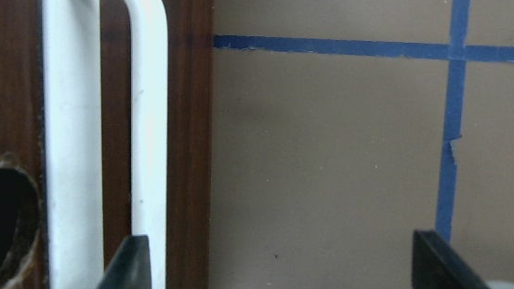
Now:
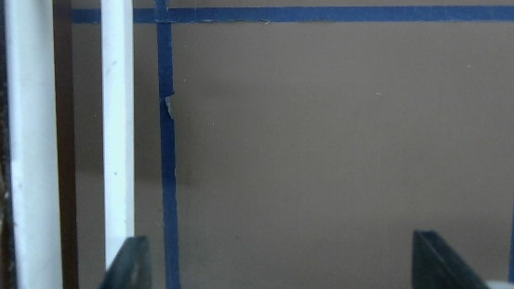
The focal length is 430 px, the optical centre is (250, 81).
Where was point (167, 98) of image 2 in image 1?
[452, 142]
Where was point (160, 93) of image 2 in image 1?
[444, 136]
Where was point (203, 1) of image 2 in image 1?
[508, 39]
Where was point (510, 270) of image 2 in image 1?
out of view
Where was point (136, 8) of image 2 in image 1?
[427, 43]
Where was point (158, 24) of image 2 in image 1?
[450, 61]
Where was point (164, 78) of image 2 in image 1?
[450, 120]
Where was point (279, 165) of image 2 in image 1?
out of view
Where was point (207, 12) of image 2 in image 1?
[513, 52]
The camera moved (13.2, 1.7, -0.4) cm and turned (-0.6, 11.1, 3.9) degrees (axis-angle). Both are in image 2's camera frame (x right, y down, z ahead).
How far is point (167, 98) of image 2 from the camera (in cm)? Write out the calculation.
Match in image 1: (452, 142)
Lens distortion: small
Corrected for the turn = (452, 142) rotated by (0.6, -11.1, -3.9) degrees = (361, 123)
Disparity in x = 361 - 167 = 194 px
Pixels from centre = 361 - 250 = 111 px
Depth = (focal length · move right - pixels from centre · move ahead) / disparity = (430 · 13.2 - 111 · (-0.4)) / 194 = (5676 - (-44.4)) / 194 = 5720.4 / 194 = 29.5 cm
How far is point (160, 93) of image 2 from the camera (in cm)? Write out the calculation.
Match in image 1: (444, 136)
Lens distortion: small
Corrected for the turn = (444, 136) rotated by (0.6, -11.1, -3.9) degrees = (353, 118)
Disparity in x = 353 - 160 = 193 px
Pixels from centre = 353 - 250 = 103 px
Depth = (focal length · move right - pixels from centre · move ahead) / disparity = (430 · 13.2 - 103 · (-0.4)) / 193 = (5676 - (-41.2)) / 193 = 5717.2 / 193 = 29.6 cm
